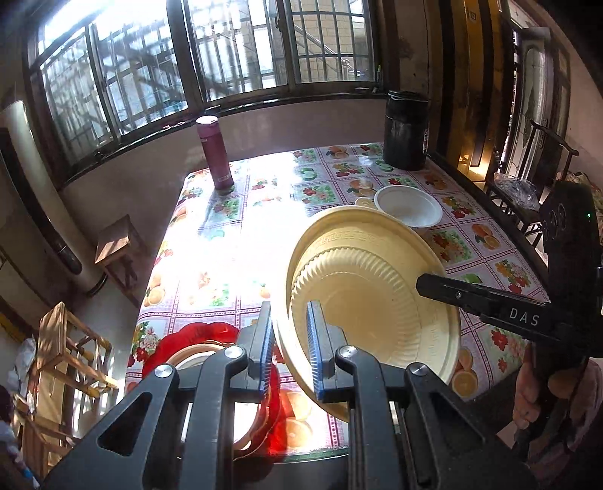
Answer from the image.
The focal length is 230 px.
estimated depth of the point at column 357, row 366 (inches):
2.8
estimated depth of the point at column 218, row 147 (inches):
23.4
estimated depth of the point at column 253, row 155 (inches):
54.2
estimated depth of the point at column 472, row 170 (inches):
50.1
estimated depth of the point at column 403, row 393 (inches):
2.5
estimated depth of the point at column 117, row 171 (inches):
48.4
